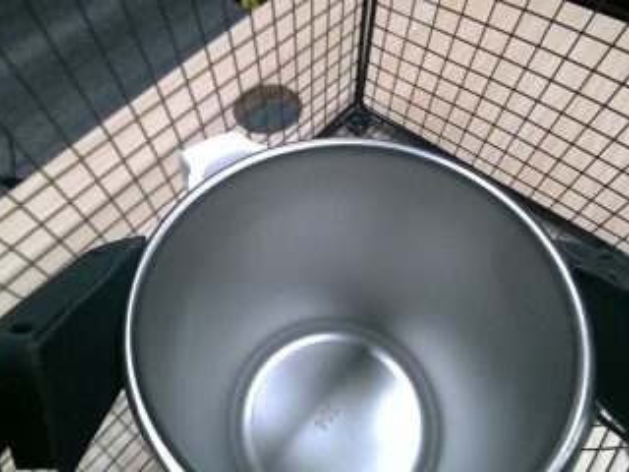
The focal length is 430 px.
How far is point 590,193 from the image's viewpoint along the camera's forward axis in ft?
0.874

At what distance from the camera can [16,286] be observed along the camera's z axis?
24.0 cm

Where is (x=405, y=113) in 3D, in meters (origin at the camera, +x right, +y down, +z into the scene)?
(0.062, -0.083, 0.290)

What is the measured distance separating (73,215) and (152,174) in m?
0.054

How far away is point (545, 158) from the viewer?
281 mm

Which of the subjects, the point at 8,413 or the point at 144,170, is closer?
the point at 8,413

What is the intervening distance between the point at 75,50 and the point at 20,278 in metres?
1.343

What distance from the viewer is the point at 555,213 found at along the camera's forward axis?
255mm

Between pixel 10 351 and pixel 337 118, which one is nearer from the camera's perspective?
pixel 10 351

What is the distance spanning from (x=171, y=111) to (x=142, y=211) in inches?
3.47

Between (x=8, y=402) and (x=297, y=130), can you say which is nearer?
(x=8, y=402)

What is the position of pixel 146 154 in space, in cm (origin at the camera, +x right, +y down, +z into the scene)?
(-11.4, -5.5, 28.6)

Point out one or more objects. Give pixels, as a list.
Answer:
- white steel-lined mug (358, 317)

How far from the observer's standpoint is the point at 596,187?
10.59 inches

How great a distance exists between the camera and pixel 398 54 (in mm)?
344

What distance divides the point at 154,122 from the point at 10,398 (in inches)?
10.77

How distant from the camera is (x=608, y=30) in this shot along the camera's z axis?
1.174ft

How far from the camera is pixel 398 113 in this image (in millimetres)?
291
